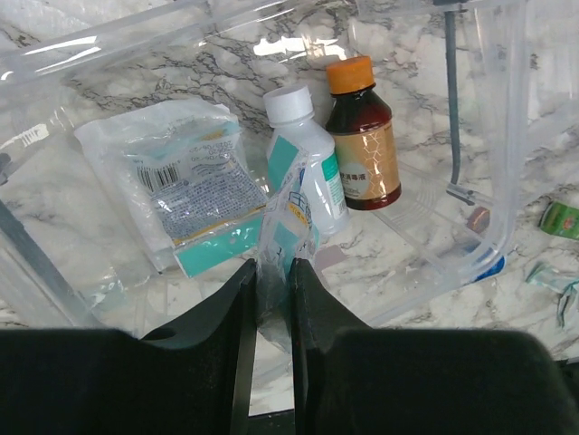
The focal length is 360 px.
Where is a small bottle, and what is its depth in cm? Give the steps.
Position in the image: (358, 124)
Endpoints: (351, 58), (369, 209)
Size in the image = sqrt((369 - 351)**2 + (209 - 58)**2) = 152 px
Physical size ~ 10.0 cm
Depth = focal length * physical size / size in the image = 360 * 10.0 / 152 = 23.7 cm
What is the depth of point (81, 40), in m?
0.20
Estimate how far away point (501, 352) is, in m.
0.03
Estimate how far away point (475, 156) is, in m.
0.32
